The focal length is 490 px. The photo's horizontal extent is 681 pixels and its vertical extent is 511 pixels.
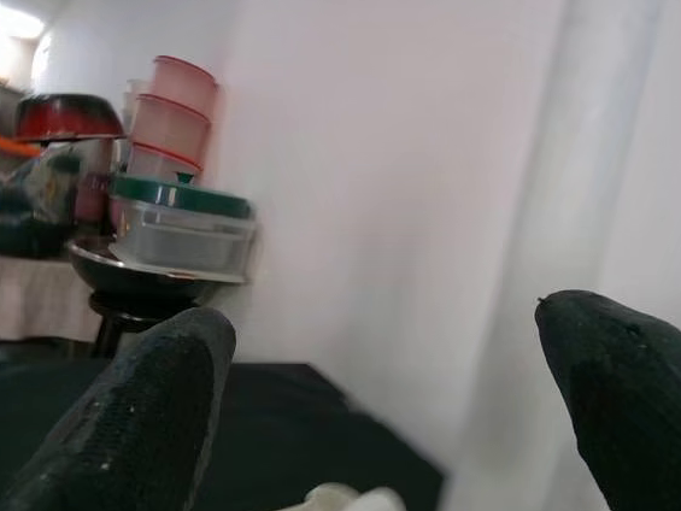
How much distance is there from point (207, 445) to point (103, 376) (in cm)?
2.2

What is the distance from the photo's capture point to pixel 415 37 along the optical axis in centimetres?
88.5

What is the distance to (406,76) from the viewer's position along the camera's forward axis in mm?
888

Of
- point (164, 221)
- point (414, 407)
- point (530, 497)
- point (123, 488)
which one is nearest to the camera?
point (123, 488)

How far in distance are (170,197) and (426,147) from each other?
56.4 centimetres

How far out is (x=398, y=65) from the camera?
907 millimetres

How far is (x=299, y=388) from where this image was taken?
2.747 feet

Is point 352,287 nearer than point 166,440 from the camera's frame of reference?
No

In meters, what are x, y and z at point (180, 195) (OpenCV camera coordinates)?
(-0.351, -0.130, 1.076)

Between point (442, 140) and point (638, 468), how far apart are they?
0.788 m

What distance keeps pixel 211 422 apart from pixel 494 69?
0.797m

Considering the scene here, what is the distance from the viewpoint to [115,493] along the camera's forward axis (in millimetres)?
57

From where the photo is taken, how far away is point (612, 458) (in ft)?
0.234

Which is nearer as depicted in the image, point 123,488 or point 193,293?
point 123,488

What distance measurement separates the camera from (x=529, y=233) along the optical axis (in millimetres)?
672

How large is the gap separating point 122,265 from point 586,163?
2.925 feet

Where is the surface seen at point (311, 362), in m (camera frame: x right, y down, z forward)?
(-0.059, 0.212, 0.970)

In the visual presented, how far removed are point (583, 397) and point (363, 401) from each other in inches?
31.85

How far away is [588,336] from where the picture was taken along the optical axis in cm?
8.0

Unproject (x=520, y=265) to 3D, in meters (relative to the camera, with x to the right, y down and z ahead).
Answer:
(0.249, 0.014, 0.676)

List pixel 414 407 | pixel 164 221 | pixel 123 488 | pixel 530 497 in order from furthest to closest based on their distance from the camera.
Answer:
pixel 164 221 → pixel 414 407 → pixel 530 497 → pixel 123 488

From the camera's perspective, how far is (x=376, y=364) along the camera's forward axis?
0.845 m

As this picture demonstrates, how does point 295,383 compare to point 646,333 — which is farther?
point 295,383
